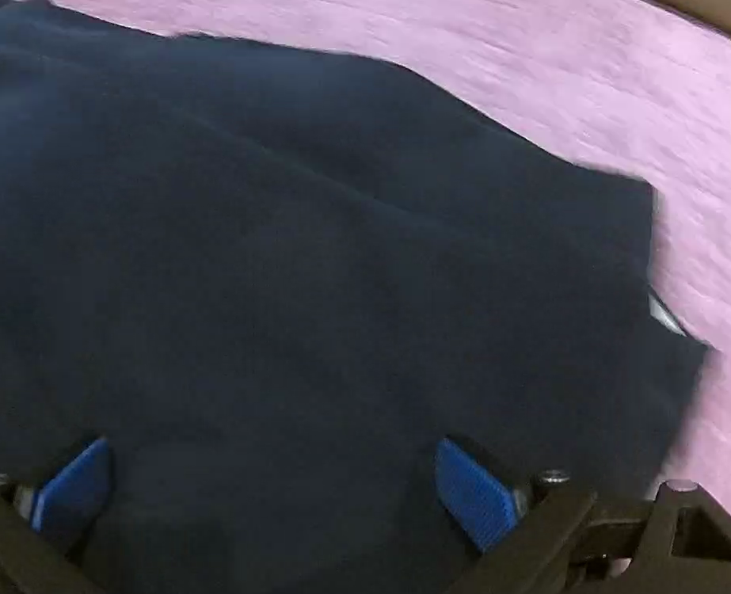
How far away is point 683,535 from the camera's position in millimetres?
78

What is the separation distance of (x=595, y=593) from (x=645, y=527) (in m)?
0.023

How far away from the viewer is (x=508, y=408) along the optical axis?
0.146m

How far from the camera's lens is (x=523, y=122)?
0.285 meters

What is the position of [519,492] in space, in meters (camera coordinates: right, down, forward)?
(0.026, 0.032, 0.092)

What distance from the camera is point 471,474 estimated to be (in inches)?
4.22

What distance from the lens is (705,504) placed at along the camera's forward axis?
0.079 m

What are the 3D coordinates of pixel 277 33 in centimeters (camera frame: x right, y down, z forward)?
(-4.9, -16.0, 32.7)

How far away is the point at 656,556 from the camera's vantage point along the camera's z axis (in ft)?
0.219

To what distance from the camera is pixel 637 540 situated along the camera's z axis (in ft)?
0.265

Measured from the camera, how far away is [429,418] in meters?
0.141

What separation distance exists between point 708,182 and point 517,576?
288 millimetres

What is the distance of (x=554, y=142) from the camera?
27.8 cm

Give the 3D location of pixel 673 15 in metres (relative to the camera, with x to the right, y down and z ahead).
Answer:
(0.268, -0.233, 0.404)
